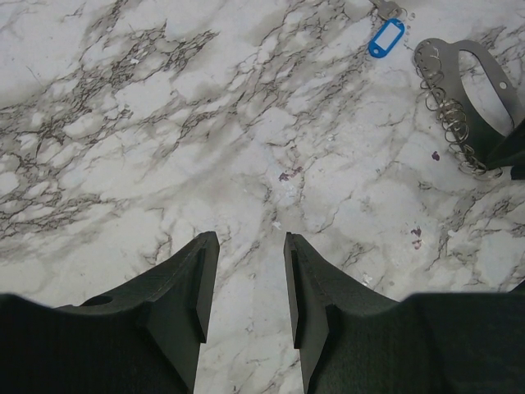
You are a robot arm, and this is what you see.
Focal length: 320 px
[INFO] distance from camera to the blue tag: 13.1 inches.
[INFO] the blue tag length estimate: 1.9 inches.
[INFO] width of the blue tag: 0.8 inches.
